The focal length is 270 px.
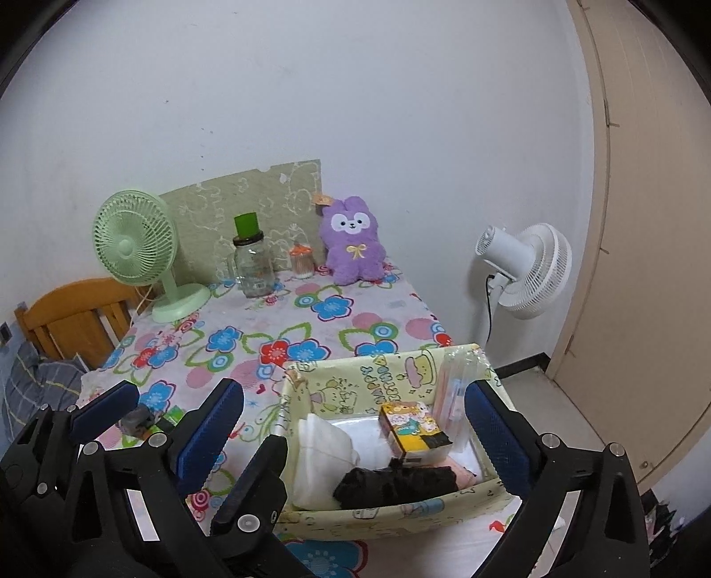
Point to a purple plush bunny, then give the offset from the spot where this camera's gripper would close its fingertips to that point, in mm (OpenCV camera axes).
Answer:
(353, 242), offset (0, -175, 472)

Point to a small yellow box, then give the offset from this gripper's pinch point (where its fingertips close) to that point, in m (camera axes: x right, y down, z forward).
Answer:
[413, 427], offset (0.055, 0.076, 0.102)

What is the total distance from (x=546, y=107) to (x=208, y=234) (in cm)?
115.4

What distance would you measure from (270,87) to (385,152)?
343 millimetres

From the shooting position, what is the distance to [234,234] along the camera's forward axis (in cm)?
66.3

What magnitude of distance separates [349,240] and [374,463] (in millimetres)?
469

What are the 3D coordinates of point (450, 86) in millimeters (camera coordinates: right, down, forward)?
(266, -597, 537)

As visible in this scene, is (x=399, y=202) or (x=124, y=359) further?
(x=399, y=202)

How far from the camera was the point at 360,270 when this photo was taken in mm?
607

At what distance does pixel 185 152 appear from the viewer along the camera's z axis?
522 millimetres

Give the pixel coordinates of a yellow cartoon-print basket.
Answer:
(400, 511)

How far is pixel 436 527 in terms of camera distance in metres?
0.17

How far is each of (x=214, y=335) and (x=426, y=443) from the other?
43.4 cm

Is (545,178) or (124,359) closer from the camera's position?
(124,359)

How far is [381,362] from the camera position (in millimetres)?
260

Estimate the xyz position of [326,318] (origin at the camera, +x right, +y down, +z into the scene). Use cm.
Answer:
(-5.0, 2.4, 50.7)

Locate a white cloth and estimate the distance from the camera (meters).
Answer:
[320,445], 0.209 meters

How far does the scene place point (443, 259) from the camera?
802mm

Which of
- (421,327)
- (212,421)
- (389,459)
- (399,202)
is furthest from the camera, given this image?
(399,202)

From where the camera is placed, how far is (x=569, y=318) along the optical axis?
970mm

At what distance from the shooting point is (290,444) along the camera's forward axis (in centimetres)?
19.4
